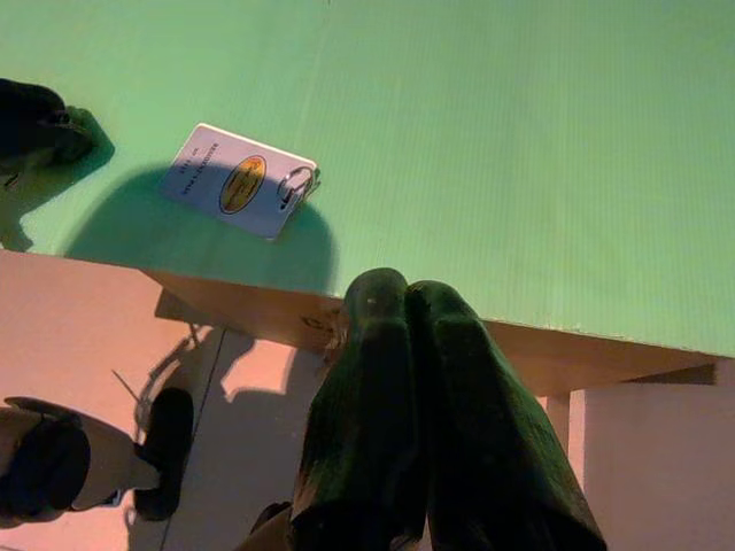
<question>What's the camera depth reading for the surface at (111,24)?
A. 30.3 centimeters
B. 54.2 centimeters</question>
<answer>A</answer>
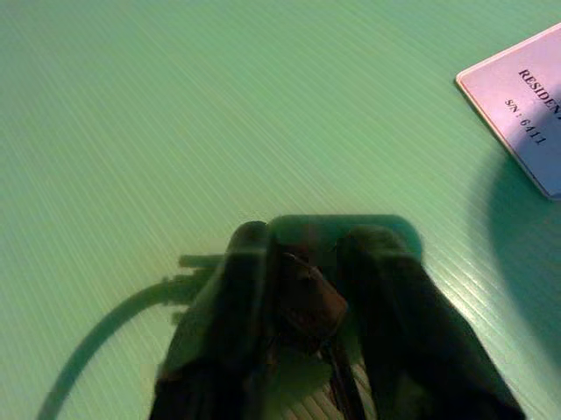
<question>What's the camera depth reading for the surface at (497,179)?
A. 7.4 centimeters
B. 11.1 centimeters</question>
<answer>B</answer>
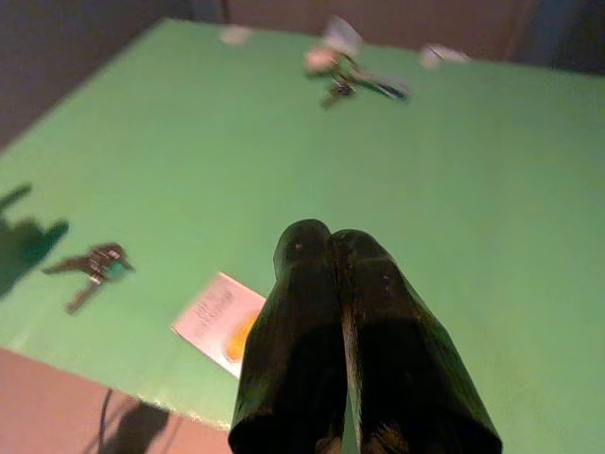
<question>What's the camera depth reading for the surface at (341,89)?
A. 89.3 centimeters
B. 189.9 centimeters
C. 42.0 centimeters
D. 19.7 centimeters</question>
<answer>C</answer>
